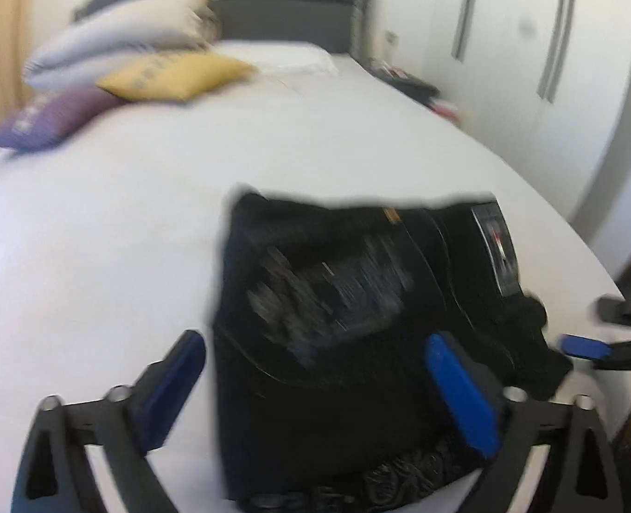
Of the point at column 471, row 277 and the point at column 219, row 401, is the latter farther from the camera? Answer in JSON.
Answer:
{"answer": false}
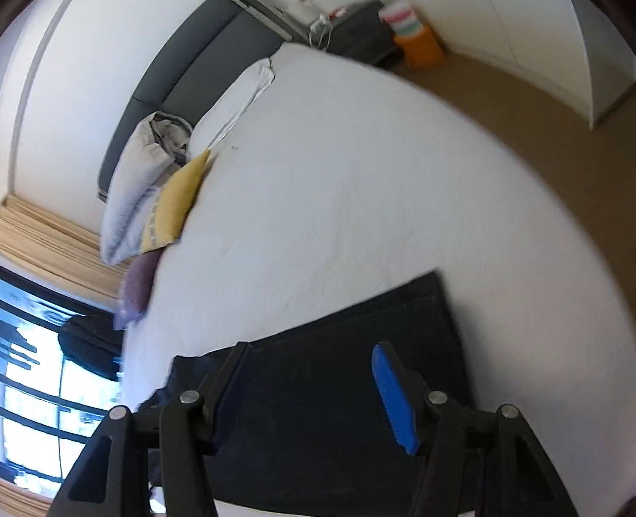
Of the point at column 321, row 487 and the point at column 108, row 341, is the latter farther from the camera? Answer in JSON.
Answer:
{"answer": true}
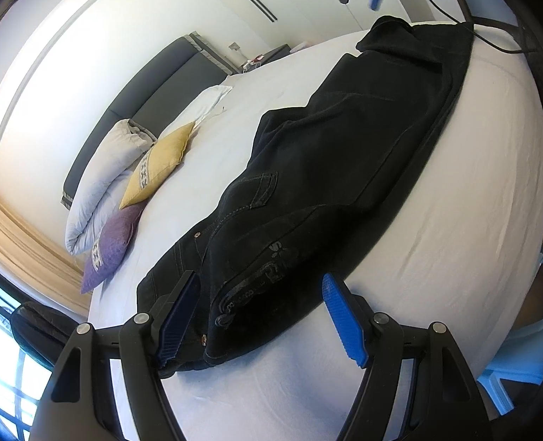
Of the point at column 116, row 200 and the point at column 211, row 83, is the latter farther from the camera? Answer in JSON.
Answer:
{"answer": true}
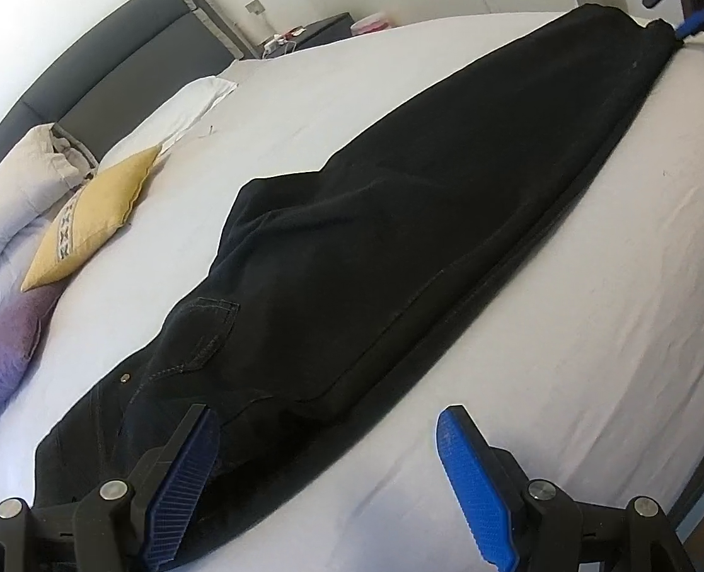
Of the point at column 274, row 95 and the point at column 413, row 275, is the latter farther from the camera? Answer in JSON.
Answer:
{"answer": false}
